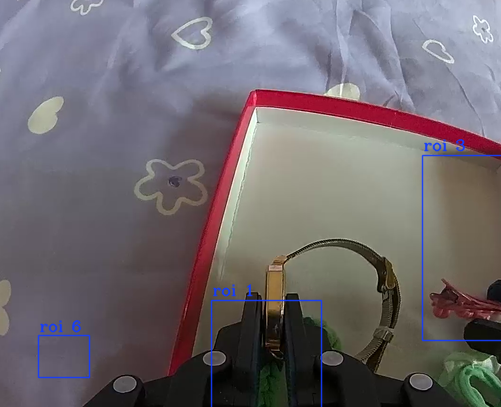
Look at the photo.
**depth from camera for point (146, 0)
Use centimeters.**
22.4

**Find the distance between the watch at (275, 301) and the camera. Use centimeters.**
10.6

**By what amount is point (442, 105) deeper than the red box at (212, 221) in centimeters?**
7.4

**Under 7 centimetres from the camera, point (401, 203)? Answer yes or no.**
No

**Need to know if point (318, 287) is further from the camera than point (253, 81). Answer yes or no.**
No

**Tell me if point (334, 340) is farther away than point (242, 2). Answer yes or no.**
No

